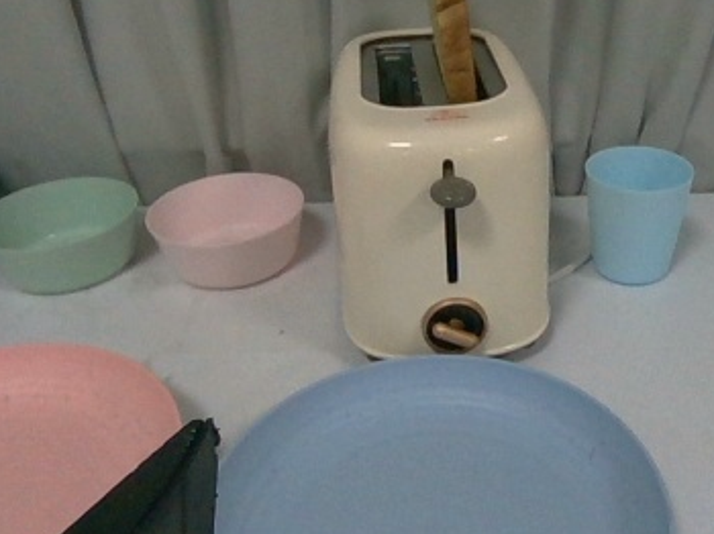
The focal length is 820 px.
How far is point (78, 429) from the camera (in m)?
0.471
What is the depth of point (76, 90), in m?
0.640
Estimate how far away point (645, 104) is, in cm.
65.5
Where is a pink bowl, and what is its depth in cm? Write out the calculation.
Location: (241, 251)
Edge pixels: (149, 231), (298, 231)
Size in the image = 298 - 149 = 149 px
Actual size ≈ 11.0 cm
Distance from the camera = focal length × actual size / size in the image = 820 × 11.0 / 149 = 60.5 cm
